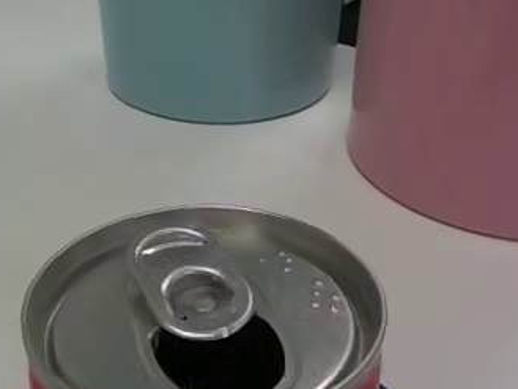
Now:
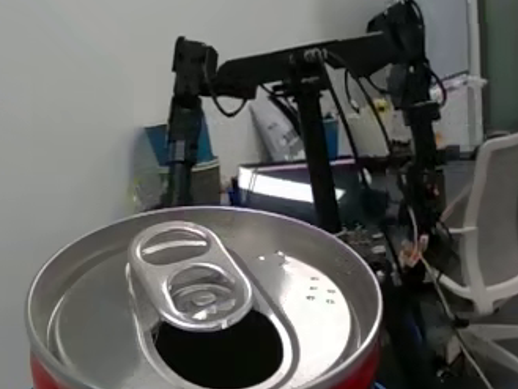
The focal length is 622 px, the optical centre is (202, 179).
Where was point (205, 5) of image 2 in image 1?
out of view
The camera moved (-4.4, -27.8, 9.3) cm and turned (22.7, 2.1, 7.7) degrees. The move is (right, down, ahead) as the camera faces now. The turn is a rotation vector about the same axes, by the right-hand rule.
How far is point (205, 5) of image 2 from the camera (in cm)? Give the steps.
Same point in image 1: out of view, so can't triangulate
Depth: about 225.8 cm
